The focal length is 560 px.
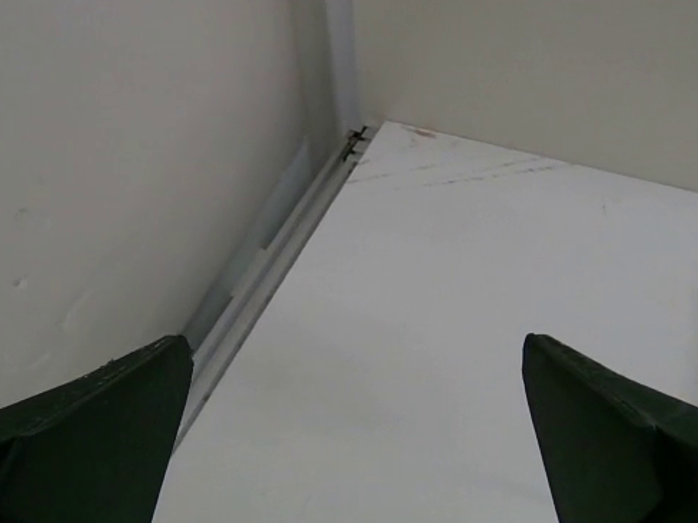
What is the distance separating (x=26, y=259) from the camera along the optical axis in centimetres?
40.0

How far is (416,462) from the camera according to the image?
0.45 meters

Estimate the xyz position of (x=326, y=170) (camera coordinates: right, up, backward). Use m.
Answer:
(-0.029, 0.121, -0.756)

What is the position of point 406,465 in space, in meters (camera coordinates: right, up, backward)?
(0.048, -0.168, -0.453)

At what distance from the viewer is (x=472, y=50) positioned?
2.033 ft

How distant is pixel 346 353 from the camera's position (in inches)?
20.70

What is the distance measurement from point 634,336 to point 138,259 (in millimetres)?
469

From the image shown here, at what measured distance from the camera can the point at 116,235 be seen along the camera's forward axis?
48.3 cm

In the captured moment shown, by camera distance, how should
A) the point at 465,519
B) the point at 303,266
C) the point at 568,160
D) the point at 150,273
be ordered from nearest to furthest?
the point at 465,519
the point at 150,273
the point at 303,266
the point at 568,160

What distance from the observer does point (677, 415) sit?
8.5 centimetres

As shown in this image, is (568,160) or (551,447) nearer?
(551,447)

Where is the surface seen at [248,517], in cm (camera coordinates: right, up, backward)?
(-7.9, -20.3, -43.6)

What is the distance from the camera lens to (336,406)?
492 millimetres

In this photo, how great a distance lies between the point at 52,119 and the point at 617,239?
1.754 feet

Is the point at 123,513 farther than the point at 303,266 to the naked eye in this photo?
No

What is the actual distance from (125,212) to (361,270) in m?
0.23

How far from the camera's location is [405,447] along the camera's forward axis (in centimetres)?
46.3

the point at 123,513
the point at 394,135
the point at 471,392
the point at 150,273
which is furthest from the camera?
the point at 394,135

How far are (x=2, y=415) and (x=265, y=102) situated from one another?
61.5cm

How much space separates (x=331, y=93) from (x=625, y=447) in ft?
2.57

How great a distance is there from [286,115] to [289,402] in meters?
0.40

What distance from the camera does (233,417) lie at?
49.3 centimetres
